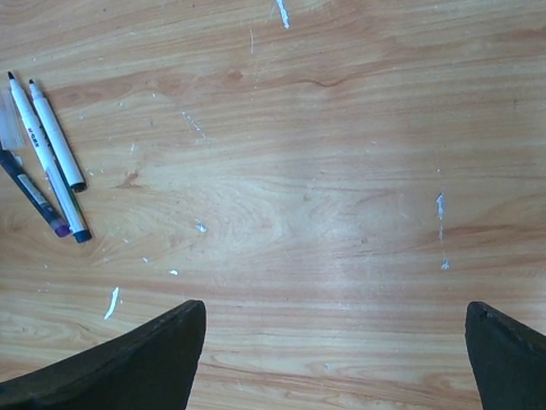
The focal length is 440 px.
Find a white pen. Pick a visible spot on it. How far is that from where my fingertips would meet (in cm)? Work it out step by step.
Where the fingertips would meet: at (318, 310), depth ≈ 14.9 cm
White pen: at (38, 139), depth ≈ 32.1 cm
Forward = object depth − fingertip depth = 32.1 − 14.9 = 17.2 cm
Right of the fingertips ≈ -21.4 cm
Down from the fingertips ≈ -10.3 cm
Straight-line distance = √(forward² + right² + down²) = √(17.2² + (-21.4)² + (-10.3)²) = 29.3 cm
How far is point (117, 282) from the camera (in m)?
0.334
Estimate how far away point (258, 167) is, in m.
0.269
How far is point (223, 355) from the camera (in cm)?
31.1
